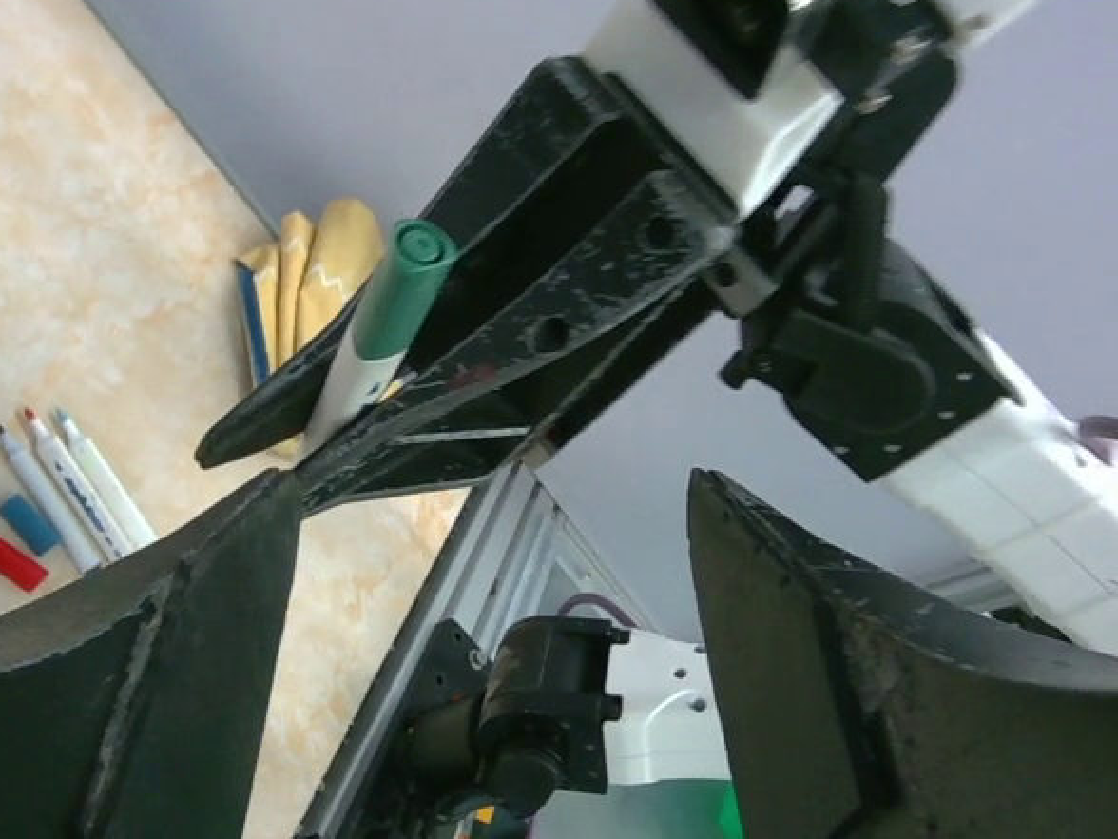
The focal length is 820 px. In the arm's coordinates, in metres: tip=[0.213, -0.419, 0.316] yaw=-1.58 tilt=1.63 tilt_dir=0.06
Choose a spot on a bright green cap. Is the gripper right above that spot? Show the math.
Bright green cap: at (409, 276)
Where the gripper would land: left of the picture
Error right in the picture ≈ -0.031 m (measured parallel to the ground, though from here the point appears right of the landing spot)
Error up in the picture ≈ 0.025 m
Picture right, in the arm's axes = (cos(yaw), sin(yaw)) = (cos(-1.58), sin(-1.58)) = (-0.009, -1.000)
Picture up, in the arm's axes = (-sin(yaw), cos(yaw)) = (1.000, -0.009)
Move = error right × picture right + error up × picture up = -0.031 × (-0.009, -1.000) + 0.025 × (1.000, -0.009) = (0.025, 0.031) m
Target = tip + move = (0.213, -0.419) + (0.025, 0.031) = (0.238, -0.388) m
Length of the move = √(0.025² + 0.031²) = 0.040 m
Lined up (within 0.02 m)? 0.040 ≥ 0.02, so no
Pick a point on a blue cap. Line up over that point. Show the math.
Blue cap: at (18, 510)
Where the gripper would land: left of the picture
Error right in the picture ≈ -0.010 m (measured parallel to the ground, though from here the point appears right of the landing spot)
Error up in the picture ≈ 0.137 m
Picture right, in the arm's axes = (cos(yaw), sin(yaw)) = (cos(-1.58), sin(-1.58)) = (-0.009, -1.000)
Picture up, in the arm's axes = (-sin(yaw), cos(yaw)) = (1.000, -0.009)
Move = error right × picture right + error up × picture up = -0.010 × (-0.009, -1.000) + 0.137 × (1.000, -0.009) = (0.137, 0.009) m
Target = tip + move = (0.213, -0.419) + (0.137, 0.009) = (0.350, -0.410) m
Length of the move = √(0.137² + 0.009²) = 0.137 m
Already lined up (within 0.02 m)? 0.137 ≥ 0.02, so no
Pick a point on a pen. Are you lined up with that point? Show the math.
Pen: at (6, 440)
Where the gripper would land: left of the picture
Error right in the picture ≈ -0.029 m (measured parallel to the ground, though from here the point appears right of the landing spot)
Error up in the picture ≈ 0.168 m
Picture right, in the arm's axes = (cos(yaw), sin(yaw)) = (cos(-1.58), sin(-1.58)) = (-0.009, -1.000)
Picture up, in the arm's axes = (-sin(yaw), cos(yaw)) = (1.000, -0.009)
Move = error right × picture right + error up × picture up = -0.029 × (-0.009, -1.000) + 0.168 × (1.000, -0.009) = (0.168, 0.027) m
Target = tip + move = (0.213, -0.419) + (0.168, 0.027) = (0.381, -0.392) m
Length of the move = √(0.168² + 0.027²) = 0.170 m
Lined up (within 0.02 m)? 0.170 ≥ 0.02, so no
